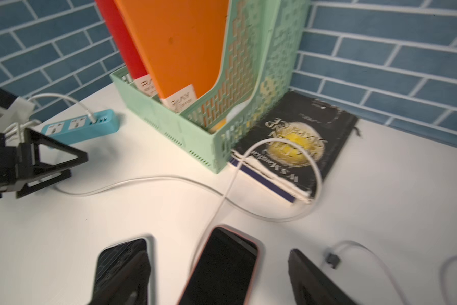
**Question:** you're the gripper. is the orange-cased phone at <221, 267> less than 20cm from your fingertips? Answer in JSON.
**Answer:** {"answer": true}

